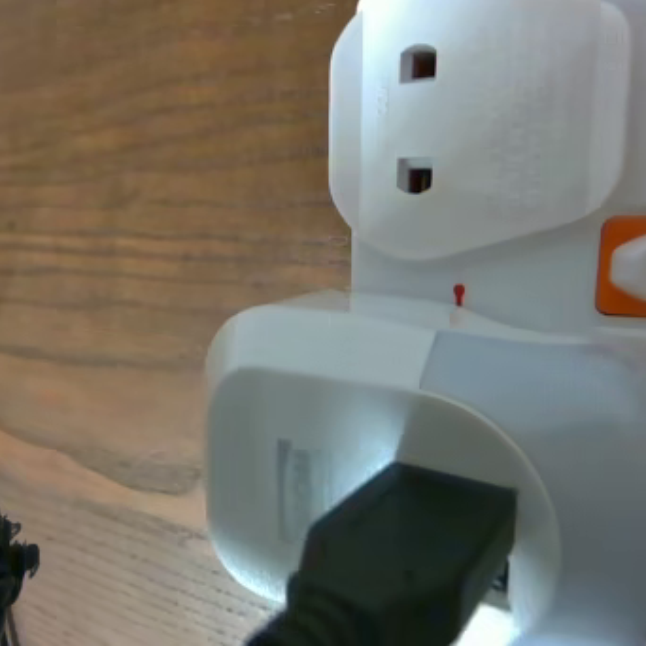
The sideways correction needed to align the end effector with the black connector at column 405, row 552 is 11 millimeters to the right.
